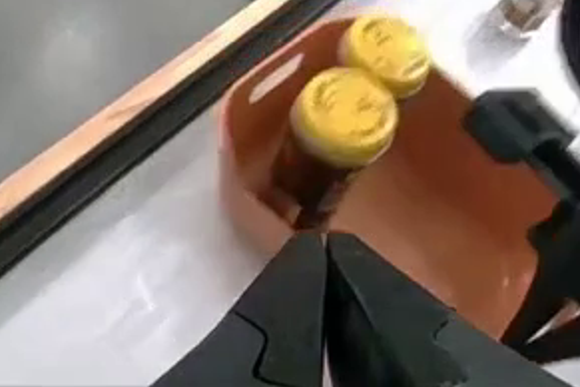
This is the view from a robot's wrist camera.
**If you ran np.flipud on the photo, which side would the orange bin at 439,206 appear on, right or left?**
Right.

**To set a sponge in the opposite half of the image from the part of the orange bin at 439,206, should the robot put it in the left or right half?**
Left.

